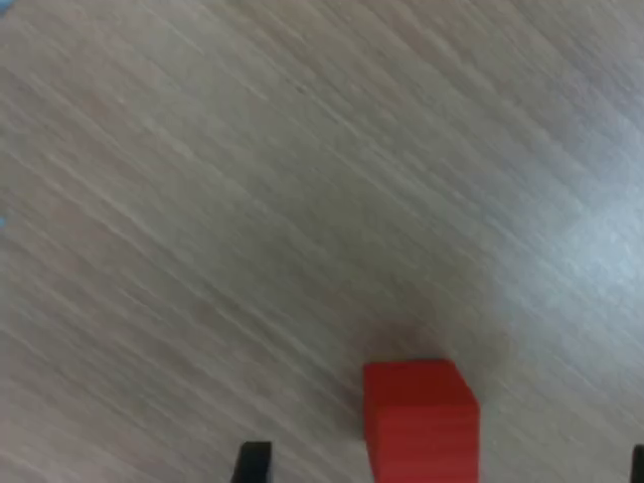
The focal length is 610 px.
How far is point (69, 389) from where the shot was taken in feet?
0.544

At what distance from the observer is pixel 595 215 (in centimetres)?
17.0

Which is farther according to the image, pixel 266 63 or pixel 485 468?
pixel 485 468

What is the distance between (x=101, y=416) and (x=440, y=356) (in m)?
0.095

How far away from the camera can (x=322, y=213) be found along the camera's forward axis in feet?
0.531

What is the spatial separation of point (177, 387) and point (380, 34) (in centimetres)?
10.7

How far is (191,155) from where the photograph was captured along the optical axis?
15.5 centimetres

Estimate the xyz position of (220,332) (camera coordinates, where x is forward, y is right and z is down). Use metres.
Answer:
(0.167, -0.027, 0.024)

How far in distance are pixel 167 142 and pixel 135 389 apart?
0.222 ft

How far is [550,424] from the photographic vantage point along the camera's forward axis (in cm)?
18.4

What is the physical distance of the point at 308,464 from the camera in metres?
0.179

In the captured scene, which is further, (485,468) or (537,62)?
(485,468)

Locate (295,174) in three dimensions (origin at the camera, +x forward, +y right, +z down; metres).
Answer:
(0.159, -0.007, -0.018)

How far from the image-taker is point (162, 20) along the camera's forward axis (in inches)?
5.79

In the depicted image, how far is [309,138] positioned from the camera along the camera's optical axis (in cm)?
15.7

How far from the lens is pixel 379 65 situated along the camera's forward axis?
15.5cm

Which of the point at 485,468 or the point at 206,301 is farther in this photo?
the point at 485,468

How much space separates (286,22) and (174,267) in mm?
68

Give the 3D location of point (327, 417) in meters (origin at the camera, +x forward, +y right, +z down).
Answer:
(0.176, 0.002, 0.050)

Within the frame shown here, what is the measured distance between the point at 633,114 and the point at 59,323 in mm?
160
